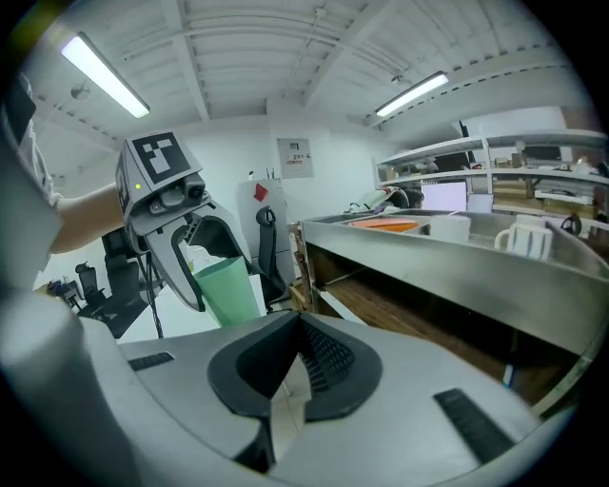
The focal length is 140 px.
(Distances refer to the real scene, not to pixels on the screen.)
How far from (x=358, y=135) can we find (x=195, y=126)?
2.698 meters

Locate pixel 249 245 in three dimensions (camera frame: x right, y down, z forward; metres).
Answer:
(-0.563, 0.057, 1.511)

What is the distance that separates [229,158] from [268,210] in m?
1.214

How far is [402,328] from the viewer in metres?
0.330

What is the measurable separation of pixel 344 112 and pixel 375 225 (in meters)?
2.963

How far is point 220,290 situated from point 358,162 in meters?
2.818

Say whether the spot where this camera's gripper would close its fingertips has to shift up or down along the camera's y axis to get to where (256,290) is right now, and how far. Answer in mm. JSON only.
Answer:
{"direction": "down", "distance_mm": 223}

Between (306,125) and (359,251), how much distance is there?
2.311 metres

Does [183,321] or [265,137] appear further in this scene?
[265,137]

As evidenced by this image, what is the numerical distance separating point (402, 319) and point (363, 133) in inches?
123.30

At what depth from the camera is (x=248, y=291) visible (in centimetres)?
15.8

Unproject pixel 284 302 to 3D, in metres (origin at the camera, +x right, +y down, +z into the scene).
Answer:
(-0.241, 0.855, 1.870)

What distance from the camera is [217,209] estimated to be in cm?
17.8

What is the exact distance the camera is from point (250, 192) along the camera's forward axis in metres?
1.418

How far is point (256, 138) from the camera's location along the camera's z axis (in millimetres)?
1730

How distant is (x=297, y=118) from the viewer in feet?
5.705

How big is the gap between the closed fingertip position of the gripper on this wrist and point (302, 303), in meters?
1.518

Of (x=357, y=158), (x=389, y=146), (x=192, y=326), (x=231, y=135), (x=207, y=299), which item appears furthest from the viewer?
(x=389, y=146)

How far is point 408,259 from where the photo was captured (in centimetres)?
19.1

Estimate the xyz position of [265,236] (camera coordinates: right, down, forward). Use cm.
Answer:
(-32.9, -3.9, 126.8)

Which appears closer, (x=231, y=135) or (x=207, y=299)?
(x=207, y=299)

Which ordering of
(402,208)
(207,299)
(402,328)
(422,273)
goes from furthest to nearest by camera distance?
1. (402,208)
2. (402,328)
3. (422,273)
4. (207,299)

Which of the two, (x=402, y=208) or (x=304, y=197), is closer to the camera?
(x=402, y=208)

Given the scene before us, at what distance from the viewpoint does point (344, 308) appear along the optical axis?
47.6 cm

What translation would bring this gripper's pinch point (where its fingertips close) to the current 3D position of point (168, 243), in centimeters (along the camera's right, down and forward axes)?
(-12.7, -5.1, 0.8)

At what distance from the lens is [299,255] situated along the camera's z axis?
0.788m

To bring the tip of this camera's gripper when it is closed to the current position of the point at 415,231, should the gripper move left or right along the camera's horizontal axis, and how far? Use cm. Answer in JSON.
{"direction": "right", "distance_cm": 22.1}
